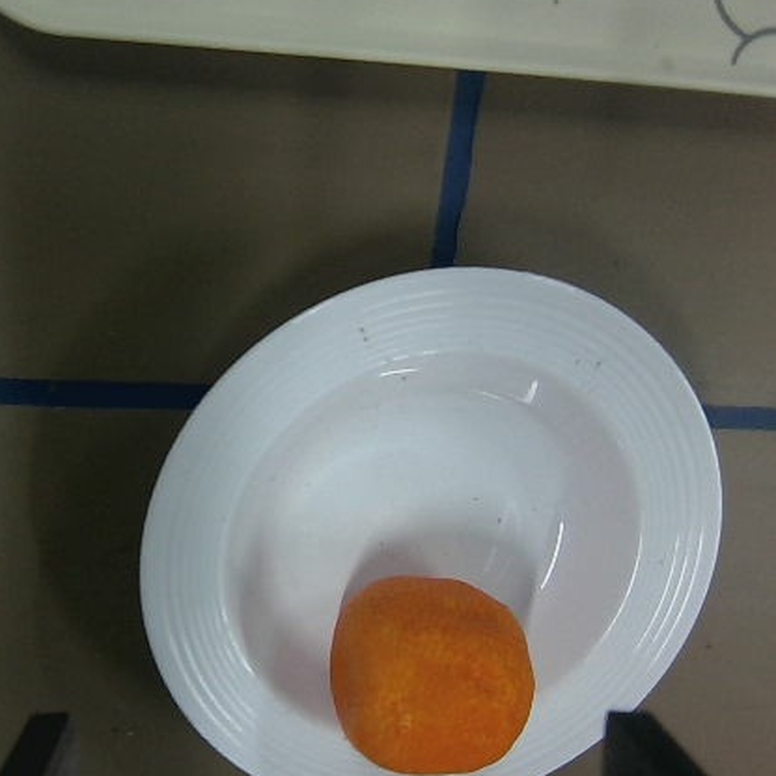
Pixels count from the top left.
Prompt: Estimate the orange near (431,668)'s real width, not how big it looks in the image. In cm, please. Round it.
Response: approx. 7 cm

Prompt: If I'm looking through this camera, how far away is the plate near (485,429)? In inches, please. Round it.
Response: approx. 13 in

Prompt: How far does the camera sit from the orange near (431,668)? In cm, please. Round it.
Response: approx. 30 cm

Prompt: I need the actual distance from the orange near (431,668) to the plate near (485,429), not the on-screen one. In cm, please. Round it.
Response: approx. 9 cm

